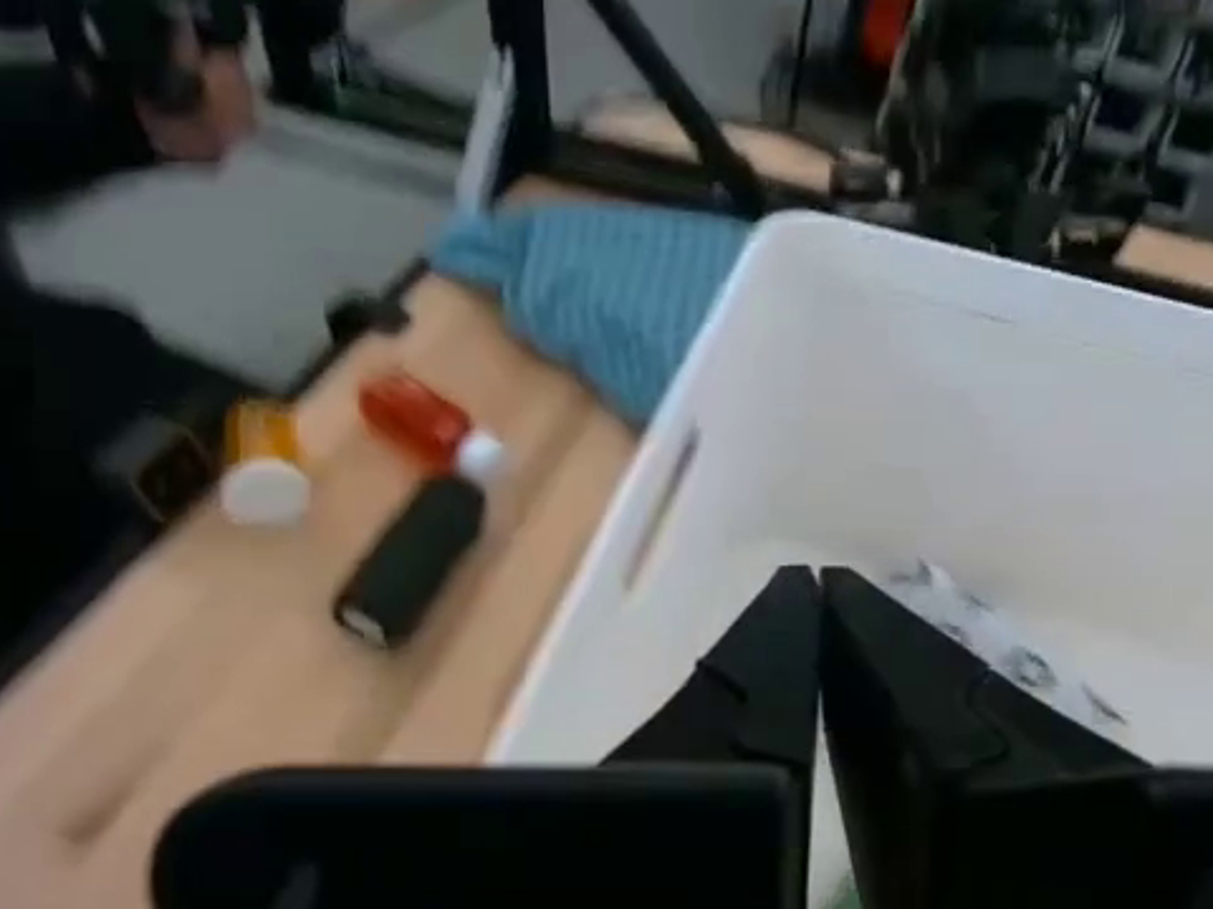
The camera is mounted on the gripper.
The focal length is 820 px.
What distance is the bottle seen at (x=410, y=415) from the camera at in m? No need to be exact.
Roughly 0.51 m.
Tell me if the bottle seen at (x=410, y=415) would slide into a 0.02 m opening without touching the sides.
nope
